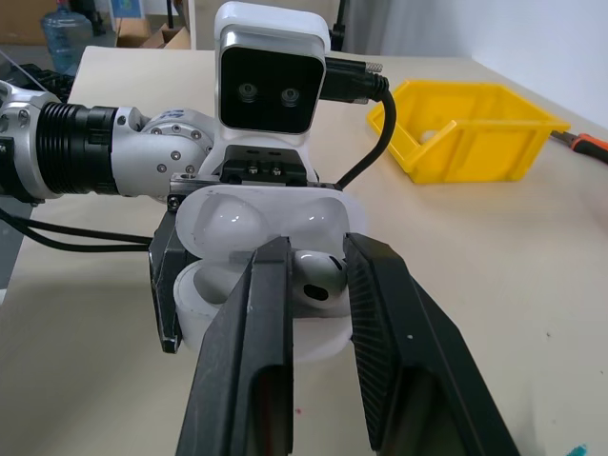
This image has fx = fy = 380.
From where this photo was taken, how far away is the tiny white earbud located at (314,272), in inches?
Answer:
4 inches
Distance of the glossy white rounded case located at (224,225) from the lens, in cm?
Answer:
10 centimeters
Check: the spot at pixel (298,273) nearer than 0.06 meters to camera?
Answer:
no
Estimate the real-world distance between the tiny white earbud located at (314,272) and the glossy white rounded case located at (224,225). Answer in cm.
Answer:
3 centimeters
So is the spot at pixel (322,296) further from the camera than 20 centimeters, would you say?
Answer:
no
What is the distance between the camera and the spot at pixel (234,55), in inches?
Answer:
5 inches
